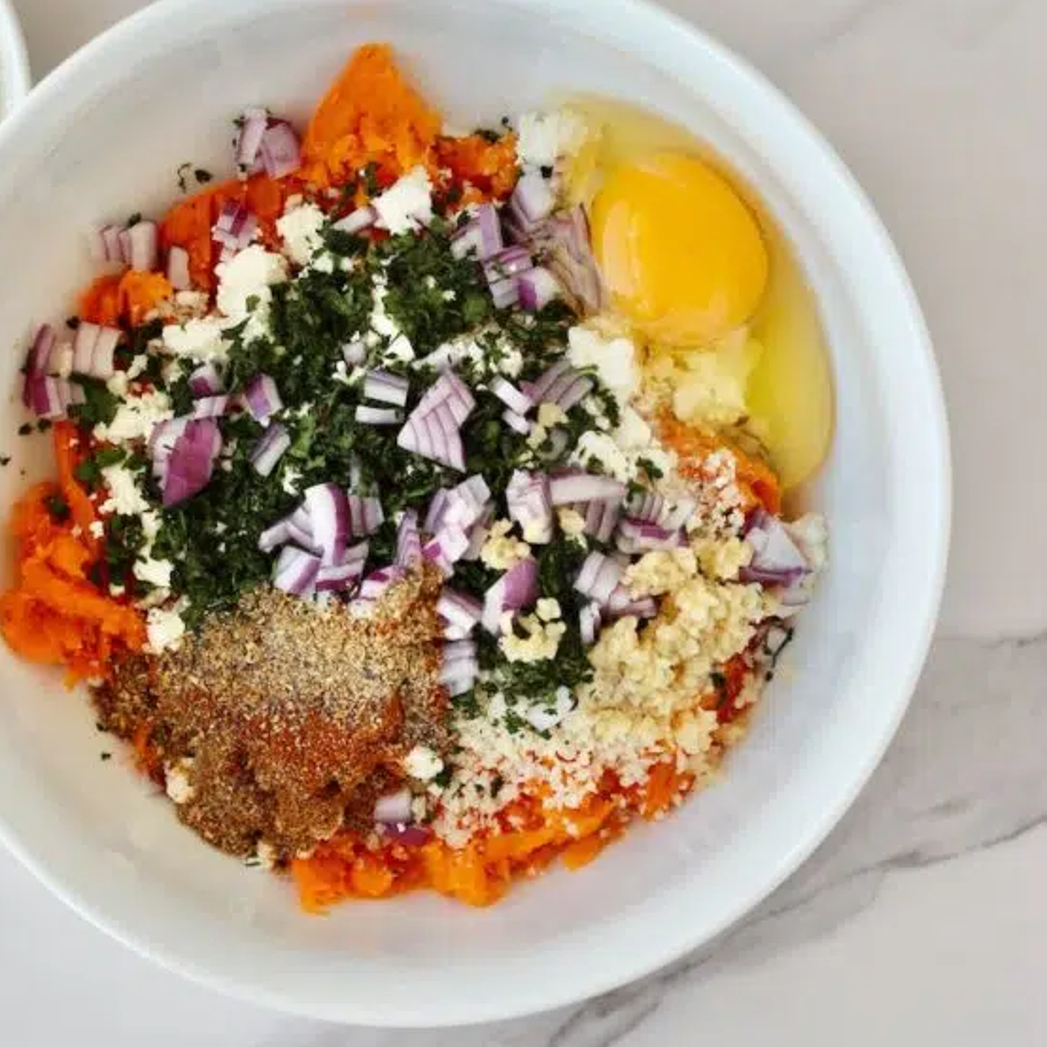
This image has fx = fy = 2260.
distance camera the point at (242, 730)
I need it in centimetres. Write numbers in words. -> fifty-two centimetres
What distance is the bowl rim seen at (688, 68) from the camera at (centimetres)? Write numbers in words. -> fifty-one centimetres
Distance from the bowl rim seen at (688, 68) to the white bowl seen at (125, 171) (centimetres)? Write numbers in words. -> fourteen centimetres
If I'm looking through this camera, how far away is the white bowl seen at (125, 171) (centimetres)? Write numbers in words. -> fifty-four centimetres
